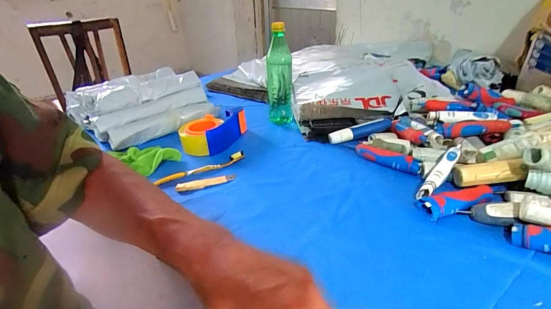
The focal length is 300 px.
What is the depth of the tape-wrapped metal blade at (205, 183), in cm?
55.4
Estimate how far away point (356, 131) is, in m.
0.65
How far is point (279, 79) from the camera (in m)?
0.71
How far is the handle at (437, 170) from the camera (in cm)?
49.4
